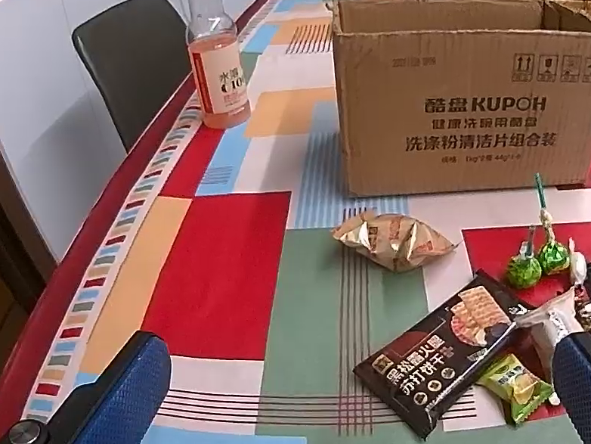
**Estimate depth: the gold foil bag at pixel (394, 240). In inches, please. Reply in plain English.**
In this image, the depth of the gold foil bag at pixel (394, 240) is roughly 12.9 inches.

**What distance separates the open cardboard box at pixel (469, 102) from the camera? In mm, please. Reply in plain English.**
In camera coordinates, the open cardboard box at pixel (469, 102) has a depth of 356 millimetres.

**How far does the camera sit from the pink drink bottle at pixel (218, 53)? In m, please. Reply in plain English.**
The distance between the lens and the pink drink bottle at pixel (218, 53) is 0.496 metres.

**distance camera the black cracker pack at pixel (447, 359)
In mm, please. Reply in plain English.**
The camera is separated from the black cracker pack at pixel (447, 359) by 263 millimetres.

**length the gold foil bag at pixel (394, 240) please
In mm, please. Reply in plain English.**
A ruler laid along the gold foil bag at pixel (394, 240) would read about 78 millimetres.

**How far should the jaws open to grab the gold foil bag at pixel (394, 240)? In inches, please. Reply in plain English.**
Side to side, the width of the gold foil bag at pixel (394, 240) is about 1.6 inches.

